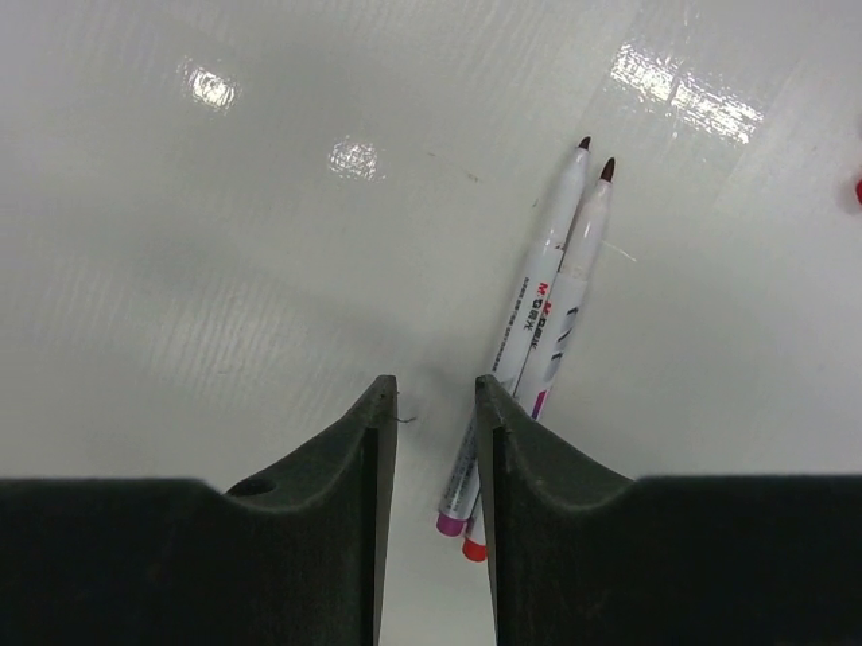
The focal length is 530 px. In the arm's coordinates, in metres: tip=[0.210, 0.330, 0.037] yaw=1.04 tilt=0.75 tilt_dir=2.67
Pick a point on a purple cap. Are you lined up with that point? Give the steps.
Purple cap: at (450, 528)
Where the gripper would land, going straight down: (440, 368)
Gap right in the picture ≈ 0.003 m
Gap up in the picture ≈ -0.054 m
Picture right, in the arm's axes = (cos(yaw), sin(yaw)) = (cos(1.04), sin(1.04)) = (0.506, 0.862)
Picture up, in the arm's axes = (-sin(yaw), cos(yaw)) = (-0.862, 0.506)
Move = gap right · picture right + gap up · picture up = 0.003 · (0.506, 0.862) + (-0.054) · (-0.862, 0.506) = (0.048, -0.025) m
New position = tip + move = (0.210, 0.330) + (0.048, -0.025) = (0.258, 0.305) m
Distance to move = √(0.048² + (-0.025)²) = 0.054 m
Lined up (within 0.02 m)? 0.054 ≥ 0.02, so no
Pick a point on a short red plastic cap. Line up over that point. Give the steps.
Short red plastic cap: at (472, 548)
Where the gripper would land, going straight down: (440, 368)
Gap right in the picture ≈ 0.011 m
Gap up in the picture ≈ -0.063 m
Picture right, in the arm's axes = (cos(yaw), sin(yaw)) = (cos(1.04), sin(1.04)) = (0.506, 0.862)
Picture up, in the arm's axes = (-sin(yaw), cos(yaw)) = (-0.862, 0.506)
Move = gap right · picture right + gap up · picture up = 0.011 · (0.506, 0.862) + (-0.063) · (-0.862, 0.506) = (0.060, -0.022) m
New position = tip + move = (0.210, 0.330) + (0.060, -0.022) = (0.270, 0.308) m
Distance to move = √(0.060² + (-0.022)²) = 0.064 m
Already lined up (within 0.02 m)? 0.064 ≥ 0.02, so no
